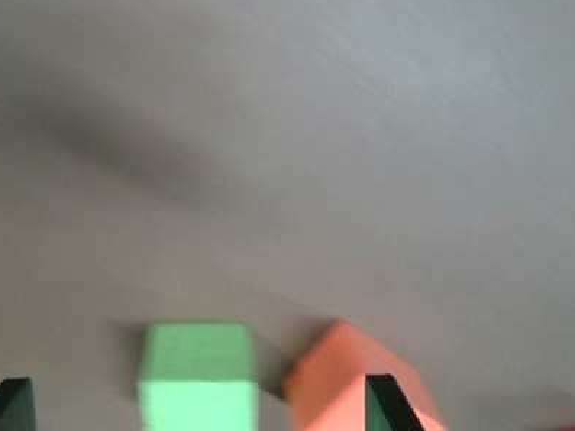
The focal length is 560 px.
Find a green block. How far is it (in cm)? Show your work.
Pixel: (197, 382)
Endpoints: (139, 396), (258, 396)
Size in pixels = 258 - 139 = 119 px
Actual size ≈ 6.4 cm
Distance from the camera = focal length × actual size / size in pixels = 560 × 6.4 / 119 = 30.1 cm
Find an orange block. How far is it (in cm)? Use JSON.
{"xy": [323, 386], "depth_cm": 32.4}
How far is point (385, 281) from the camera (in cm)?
34.8
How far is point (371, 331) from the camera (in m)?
0.359
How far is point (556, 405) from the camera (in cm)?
37.9
